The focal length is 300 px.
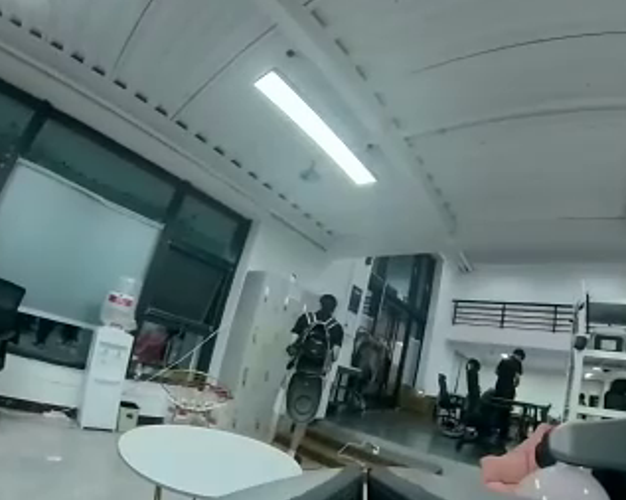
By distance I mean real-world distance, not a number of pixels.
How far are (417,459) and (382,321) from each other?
3.649 metres

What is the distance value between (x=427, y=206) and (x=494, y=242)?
887mm

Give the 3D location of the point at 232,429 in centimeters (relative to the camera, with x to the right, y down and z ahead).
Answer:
(-88.1, 176.2, 264.4)

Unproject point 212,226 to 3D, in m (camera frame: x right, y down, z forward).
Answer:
(-1.236, -0.313, 3.740)

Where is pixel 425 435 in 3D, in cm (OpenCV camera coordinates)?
(153.7, 255.4, 339.8)

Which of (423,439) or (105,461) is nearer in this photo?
(105,461)

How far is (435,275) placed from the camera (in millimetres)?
8034

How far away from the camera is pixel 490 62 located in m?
1.583

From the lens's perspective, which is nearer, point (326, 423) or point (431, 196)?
point (431, 196)

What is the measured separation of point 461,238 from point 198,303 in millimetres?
3129

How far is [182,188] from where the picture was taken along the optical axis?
11.333 feet

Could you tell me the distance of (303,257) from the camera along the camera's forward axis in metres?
4.222

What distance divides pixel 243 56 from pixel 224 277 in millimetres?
2402

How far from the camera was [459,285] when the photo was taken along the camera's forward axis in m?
8.312

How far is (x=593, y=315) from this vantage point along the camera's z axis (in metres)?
1.733

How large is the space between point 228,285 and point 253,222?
2.922 feet

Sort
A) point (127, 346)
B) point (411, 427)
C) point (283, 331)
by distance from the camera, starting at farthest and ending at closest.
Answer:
point (411, 427) > point (283, 331) > point (127, 346)

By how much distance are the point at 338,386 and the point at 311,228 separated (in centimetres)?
251.1

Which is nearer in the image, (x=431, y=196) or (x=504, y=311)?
(x=431, y=196)

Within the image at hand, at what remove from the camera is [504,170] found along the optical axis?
2321 millimetres

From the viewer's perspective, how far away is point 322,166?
315.2cm

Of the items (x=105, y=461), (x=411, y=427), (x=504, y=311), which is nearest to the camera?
(x=105, y=461)

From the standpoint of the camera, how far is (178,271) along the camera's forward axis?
3.309m
